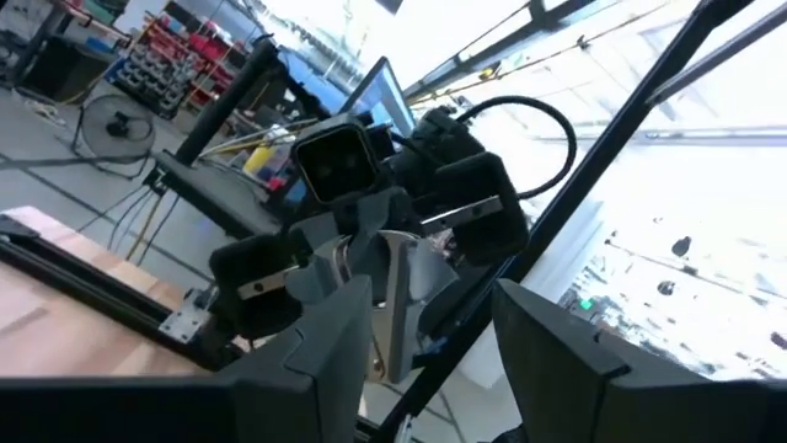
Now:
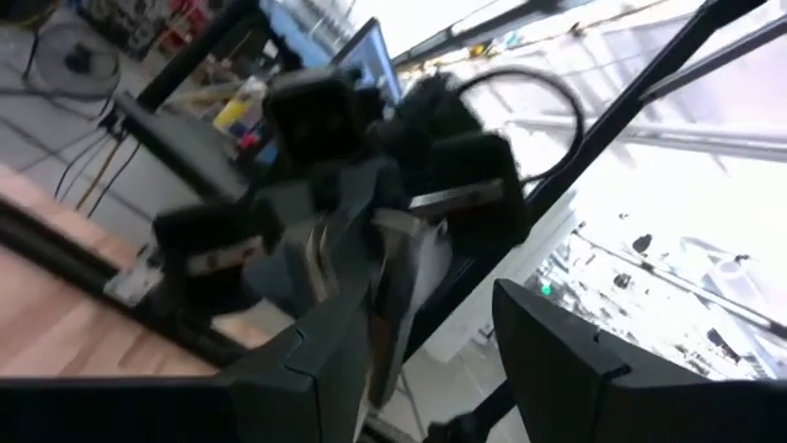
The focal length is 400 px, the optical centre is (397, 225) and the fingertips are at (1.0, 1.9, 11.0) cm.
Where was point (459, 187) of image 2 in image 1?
[464, 205]
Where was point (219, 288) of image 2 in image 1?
[265, 309]
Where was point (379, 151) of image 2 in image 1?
[391, 181]
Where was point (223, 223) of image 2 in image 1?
[265, 252]
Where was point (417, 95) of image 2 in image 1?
[426, 125]
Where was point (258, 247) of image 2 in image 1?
[295, 270]
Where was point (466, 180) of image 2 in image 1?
[469, 198]
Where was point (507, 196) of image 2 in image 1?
[505, 208]
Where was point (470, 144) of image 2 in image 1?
[468, 167]
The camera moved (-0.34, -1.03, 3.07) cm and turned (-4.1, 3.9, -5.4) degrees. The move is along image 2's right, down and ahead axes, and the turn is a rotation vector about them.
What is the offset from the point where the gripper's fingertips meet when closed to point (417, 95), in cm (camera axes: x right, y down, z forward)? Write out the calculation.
Same point in image 1: (426, 125)
Lens distortion: small
Corrected for the turn = (426, 125) rotated by (4.1, -3.9, 5.4) degrees = (410, 96)
Disparity in x = 410 - 417 = -7 px, too small to triangulate
Depth by eye ≈ 26.1 cm
Right of the camera = (x - centre x) * depth / focal length = (417 - 397) * 26.1 / 400 = 1.3 cm
Down from the camera = (y - centre y) * depth / focal length = (95 - 225) * 26.1 / 400 = -8.5 cm
From the fingertips = (right, down, depth) - fingertips = (1.3, -8.5, 26.1) - (1.0, 1.9, 11.0) = (0.3, -10.4, 15.1) cm
Between the fingers? no
